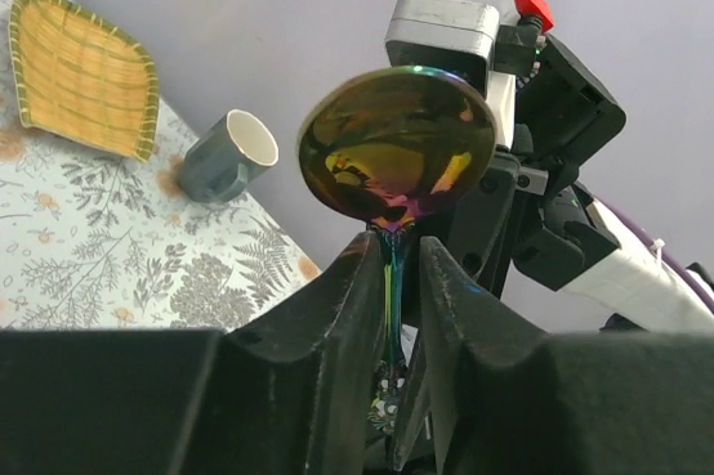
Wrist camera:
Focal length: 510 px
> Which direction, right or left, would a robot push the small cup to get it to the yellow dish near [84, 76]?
left
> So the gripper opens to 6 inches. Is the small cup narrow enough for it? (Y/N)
Y
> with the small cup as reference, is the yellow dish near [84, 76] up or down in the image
up
